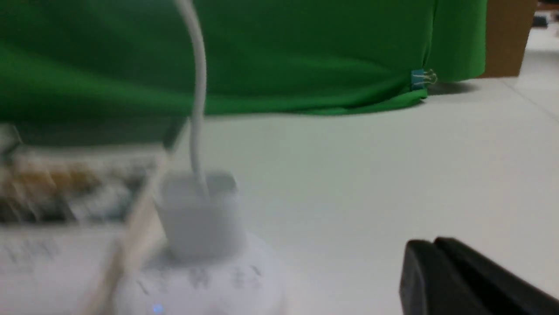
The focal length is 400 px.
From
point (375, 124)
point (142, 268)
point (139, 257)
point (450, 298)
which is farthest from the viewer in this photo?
point (375, 124)

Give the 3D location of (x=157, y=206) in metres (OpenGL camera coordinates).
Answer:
(-0.105, -0.033, -0.319)

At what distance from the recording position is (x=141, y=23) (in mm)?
571

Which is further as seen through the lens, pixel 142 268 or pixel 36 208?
pixel 36 208

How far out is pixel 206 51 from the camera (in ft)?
1.933

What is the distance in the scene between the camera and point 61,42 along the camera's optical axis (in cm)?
59.0

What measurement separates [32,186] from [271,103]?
34.1cm

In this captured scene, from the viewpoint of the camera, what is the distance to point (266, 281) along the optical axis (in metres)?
0.313

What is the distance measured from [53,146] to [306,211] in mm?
436

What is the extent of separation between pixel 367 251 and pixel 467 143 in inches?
9.55

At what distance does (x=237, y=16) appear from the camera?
22.13 inches

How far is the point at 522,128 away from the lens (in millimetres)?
534

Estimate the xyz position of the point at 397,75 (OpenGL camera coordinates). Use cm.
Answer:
(16.9, 13.7, -61.1)

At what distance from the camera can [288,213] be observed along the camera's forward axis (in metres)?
0.424

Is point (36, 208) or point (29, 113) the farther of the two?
point (29, 113)

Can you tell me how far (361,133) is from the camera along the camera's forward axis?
22.22 inches

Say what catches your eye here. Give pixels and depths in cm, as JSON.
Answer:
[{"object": "lamp", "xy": [198, 218], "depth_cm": 32.1}]

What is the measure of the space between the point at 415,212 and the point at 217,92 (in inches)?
14.38
